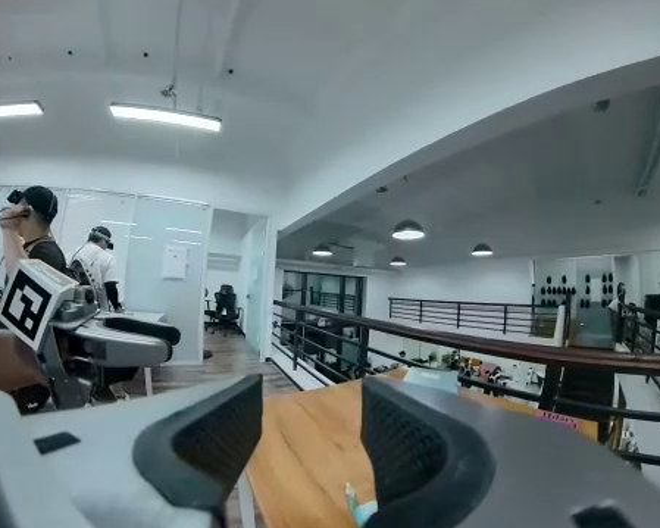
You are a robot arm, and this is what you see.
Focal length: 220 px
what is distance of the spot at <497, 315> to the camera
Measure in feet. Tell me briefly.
Close to 17.6 feet.

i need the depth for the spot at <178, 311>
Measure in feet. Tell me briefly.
Looks like 8.6 feet.

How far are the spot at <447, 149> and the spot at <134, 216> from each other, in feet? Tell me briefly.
approx 11.8 feet

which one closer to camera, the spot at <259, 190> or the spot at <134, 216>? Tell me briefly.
The spot at <134, 216> is closest.

